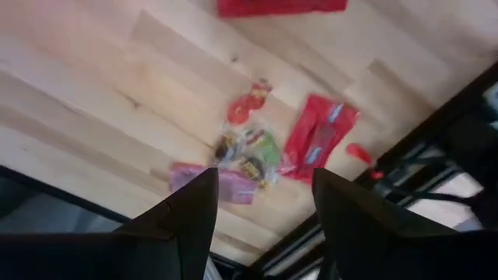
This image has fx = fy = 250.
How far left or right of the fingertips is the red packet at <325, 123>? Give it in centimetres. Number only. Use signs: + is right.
+7
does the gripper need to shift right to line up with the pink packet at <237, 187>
No.
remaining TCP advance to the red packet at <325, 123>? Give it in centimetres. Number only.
17
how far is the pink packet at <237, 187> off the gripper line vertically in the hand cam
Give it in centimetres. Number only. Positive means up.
-12
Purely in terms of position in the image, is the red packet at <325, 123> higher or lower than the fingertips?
Higher.
